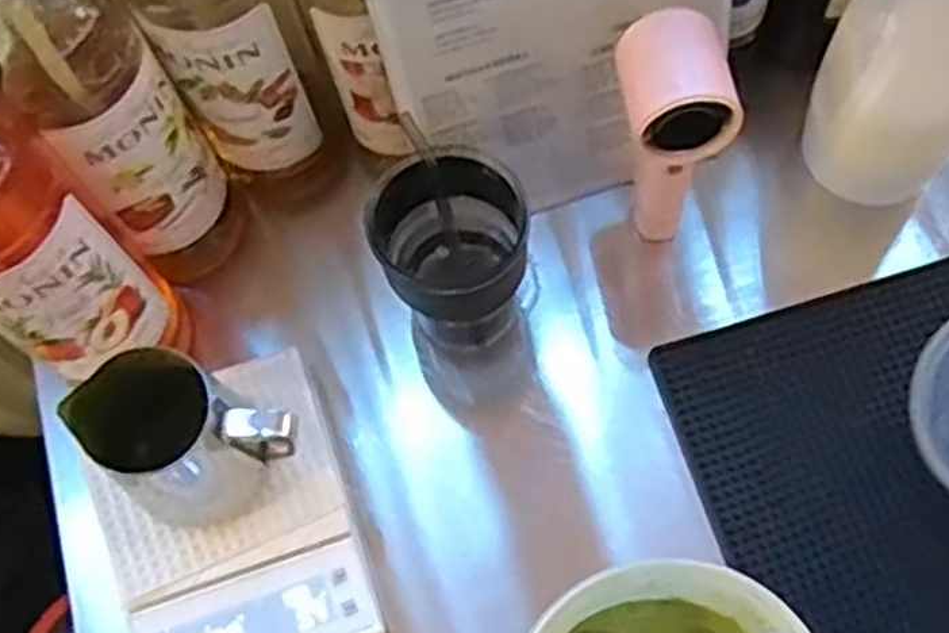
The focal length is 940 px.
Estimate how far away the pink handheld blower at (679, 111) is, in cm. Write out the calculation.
Edge pixels: (646, 15), (673, 239)
True span ≈ 13.3 cm
Span in pixels = √((673 − 646)² + (239 − 15)²) = 226 px
Depth = focal length × true span / span in pixels = 940 × 13.3 / 226 = 55.3 cm
